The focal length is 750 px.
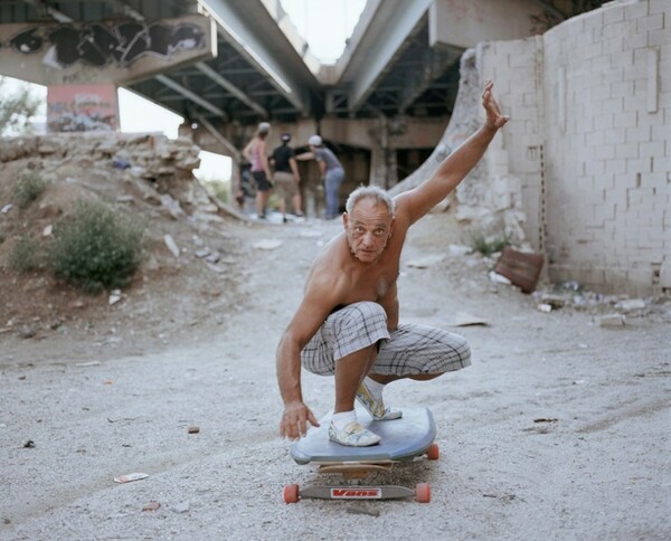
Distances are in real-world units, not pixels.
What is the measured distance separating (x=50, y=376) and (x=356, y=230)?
14.3 feet

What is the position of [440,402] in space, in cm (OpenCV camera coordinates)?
(69, 88, 495)

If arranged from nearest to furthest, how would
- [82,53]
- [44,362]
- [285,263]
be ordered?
[44,362] < [285,263] < [82,53]

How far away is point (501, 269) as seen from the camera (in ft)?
32.0

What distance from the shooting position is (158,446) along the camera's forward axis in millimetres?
4121

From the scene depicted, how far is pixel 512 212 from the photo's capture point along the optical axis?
1033 centimetres

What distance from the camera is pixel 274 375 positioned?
20.8 feet

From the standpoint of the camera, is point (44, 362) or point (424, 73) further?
point (424, 73)

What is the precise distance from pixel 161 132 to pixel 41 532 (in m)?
9.73

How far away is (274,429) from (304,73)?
19.3 m

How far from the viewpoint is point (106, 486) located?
345cm

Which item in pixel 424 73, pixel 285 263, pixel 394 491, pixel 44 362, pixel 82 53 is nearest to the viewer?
pixel 394 491

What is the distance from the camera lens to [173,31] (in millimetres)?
15523

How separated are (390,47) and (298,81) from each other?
6.53 metres

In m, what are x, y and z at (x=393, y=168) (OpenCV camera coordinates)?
(1.98, -3.51, 25.66)

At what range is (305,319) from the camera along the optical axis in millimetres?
3111

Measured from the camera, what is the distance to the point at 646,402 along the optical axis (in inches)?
178

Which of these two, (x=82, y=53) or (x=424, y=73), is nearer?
(x=82, y=53)

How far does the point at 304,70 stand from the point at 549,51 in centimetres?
1285

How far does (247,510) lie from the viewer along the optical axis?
9.80 ft

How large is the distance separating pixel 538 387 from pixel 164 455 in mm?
2719

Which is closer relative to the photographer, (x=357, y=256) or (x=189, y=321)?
(x=357, y=256)

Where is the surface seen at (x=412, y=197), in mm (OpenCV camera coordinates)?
(368, -352, 3588)
